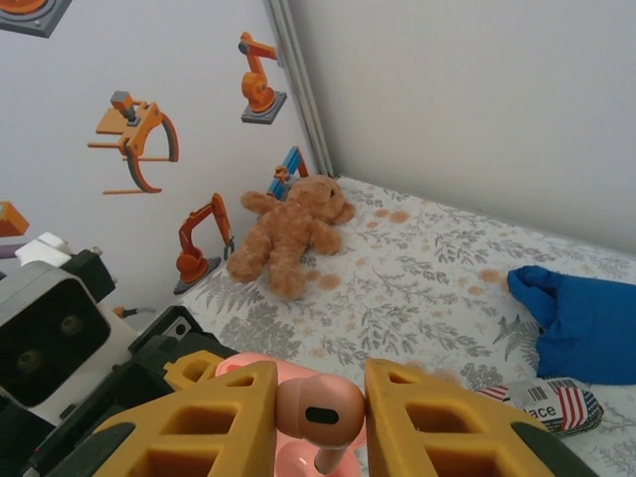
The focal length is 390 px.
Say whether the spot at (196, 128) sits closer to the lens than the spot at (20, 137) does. No.
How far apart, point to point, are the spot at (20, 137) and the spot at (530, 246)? 80.3 centimetres.
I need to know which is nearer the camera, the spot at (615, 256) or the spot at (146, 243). The spot at (615, 256).
